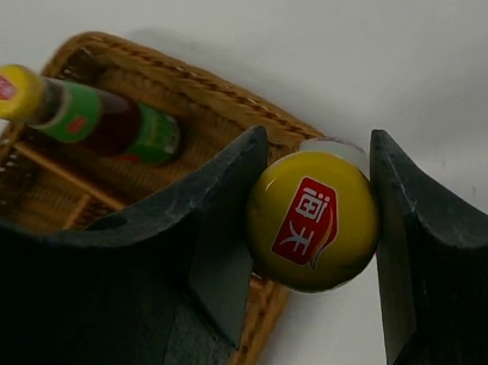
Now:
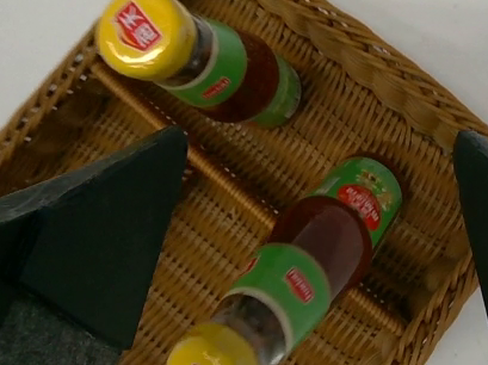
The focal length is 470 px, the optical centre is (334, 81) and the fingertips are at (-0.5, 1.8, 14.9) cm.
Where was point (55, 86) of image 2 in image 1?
out of view
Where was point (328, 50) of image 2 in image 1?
[199, 99]
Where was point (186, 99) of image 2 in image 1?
[59, 137]
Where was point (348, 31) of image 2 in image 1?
[198, 78]
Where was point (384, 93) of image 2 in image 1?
[245, 121]
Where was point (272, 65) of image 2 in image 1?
[132, 108]
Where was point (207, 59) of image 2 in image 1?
[59, 102]
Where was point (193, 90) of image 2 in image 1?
[58, 126]
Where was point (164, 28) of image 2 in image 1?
[21, 85]
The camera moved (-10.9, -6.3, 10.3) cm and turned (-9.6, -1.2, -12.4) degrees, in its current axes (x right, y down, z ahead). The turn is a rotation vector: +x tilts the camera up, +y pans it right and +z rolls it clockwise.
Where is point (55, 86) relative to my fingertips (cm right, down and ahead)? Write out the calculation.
Same point in image 1: out of view, so can't triangulate
Depth ≈ 31.0 cm
Right of the camera ≈ -18.6 cm
Down from the camera ≈ 0.3 cm
From the fingertips = (right, down, depth) − fingertips = (-18.6, 0.3, 31.0) − (-0.5, 1.8, 14.9) = (-18.1, -1.5, 16.1) cm
If I closed now, would that point be between the fingertips? no
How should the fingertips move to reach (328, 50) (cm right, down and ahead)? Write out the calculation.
Same point in image 1: (199, 99)
Lens distortion: small
Without the rotation = (199, 99) rotated by (9.6, 1.2, 12.4) degrees = (216, -8)
Disparity in x = 216 − 328 = -112 px
Pixels from centre = 216 − 334 = -118 px
Depth = (focal length × move right − pixels from centre × move ahead) ÷ disparity = (470 × (-10.9) − (-118) × 10.3) ÷ (-112) = (-5123 − (-1215.4)) ÷ (-112) = -3907.6 ÷ (-112) = 34.9 cm
Right of the camera = (x − centre x) × depth ÷ focal length = (328 − 334) × 34.9 ÷ 470 = -0.4 cm
Down from the camera = (y − centre y) × depth ÷ focal length = (50 − 81) × 34.9 ÷ 470 = -2.3 cm
From the fingertips = (right, down, depth) − fingertips = (-0.4, -2.3, 34.9) − (-0.5, 1.8, 14.9) = (0.1, -4.1, 20.0) cm
If I closed now, would that point be between the fingertips? no
